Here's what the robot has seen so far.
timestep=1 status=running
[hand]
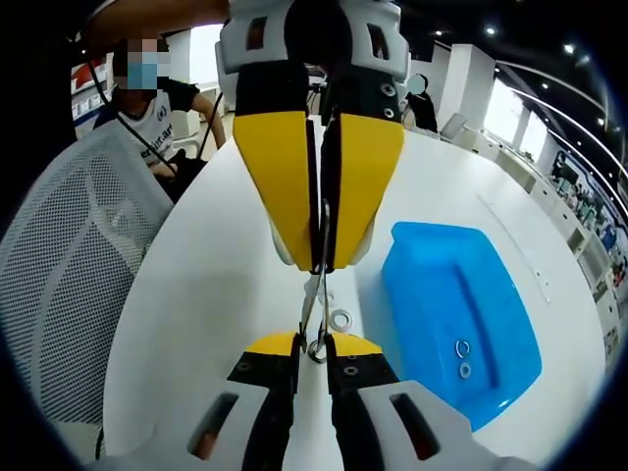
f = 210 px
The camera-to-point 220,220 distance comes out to 0.221 m.
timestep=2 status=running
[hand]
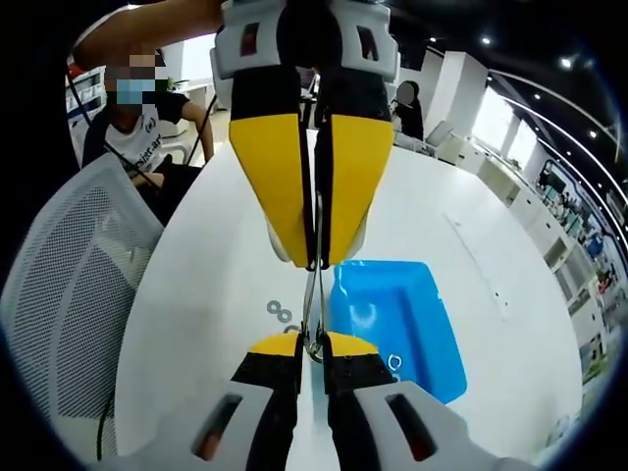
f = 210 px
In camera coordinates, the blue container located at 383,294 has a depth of 0.251 m.
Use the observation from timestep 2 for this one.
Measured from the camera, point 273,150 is 0.053 m away.
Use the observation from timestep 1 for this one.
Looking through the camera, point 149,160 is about 0.472 m away.
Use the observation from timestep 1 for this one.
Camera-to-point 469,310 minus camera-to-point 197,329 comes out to 0.029 m.
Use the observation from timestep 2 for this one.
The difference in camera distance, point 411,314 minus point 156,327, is 0.068 m.
